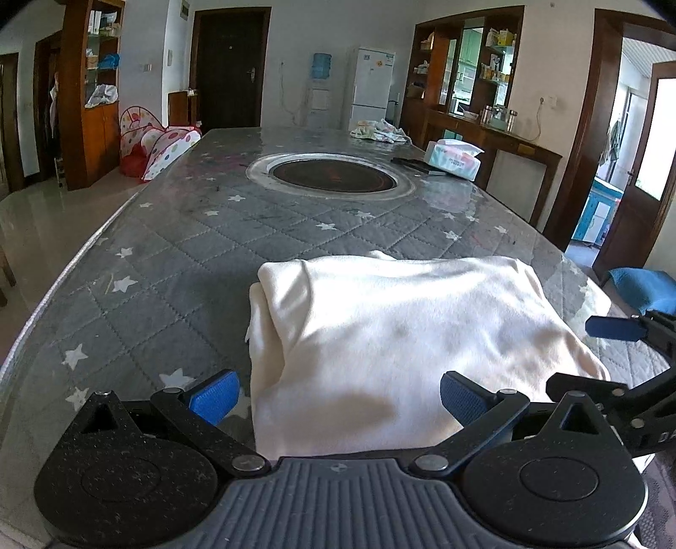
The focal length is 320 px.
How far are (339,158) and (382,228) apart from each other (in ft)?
1.237

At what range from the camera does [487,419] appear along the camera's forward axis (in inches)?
2.90

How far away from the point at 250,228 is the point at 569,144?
232.6cm

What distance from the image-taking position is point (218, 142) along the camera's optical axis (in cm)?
74.9

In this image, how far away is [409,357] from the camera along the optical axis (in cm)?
18.5

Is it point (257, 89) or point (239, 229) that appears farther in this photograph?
point (257, 89)

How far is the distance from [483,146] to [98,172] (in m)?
3.564

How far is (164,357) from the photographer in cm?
18.8

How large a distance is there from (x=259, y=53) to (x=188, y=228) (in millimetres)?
4483

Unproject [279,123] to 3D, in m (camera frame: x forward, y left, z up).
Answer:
(3.897, 0.856, 2.433)

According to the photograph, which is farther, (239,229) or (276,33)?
(276,33)

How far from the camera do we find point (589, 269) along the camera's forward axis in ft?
6.564

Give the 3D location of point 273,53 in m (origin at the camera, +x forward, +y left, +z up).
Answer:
(3.262, 0.907, 3.305)

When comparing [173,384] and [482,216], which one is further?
[482,216]

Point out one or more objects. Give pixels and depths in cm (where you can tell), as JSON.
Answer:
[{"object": "blue seat", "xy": [642, 287]}, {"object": "grey star-quilted table", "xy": [211, 262], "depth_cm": 28.2}, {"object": "round inset hotplate", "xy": [334, 175], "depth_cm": 55.5}, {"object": "crumpled patterned cloth", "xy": [380, 131], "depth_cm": 94.6}, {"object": "tissue pack", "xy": [452, 158], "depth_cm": 64.5}, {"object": "cream-white garment", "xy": [406, 338], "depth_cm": 19.9}]

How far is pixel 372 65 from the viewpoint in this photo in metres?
3.202

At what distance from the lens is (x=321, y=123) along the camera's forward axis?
3.901 metres

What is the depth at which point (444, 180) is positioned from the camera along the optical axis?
2.078 feet
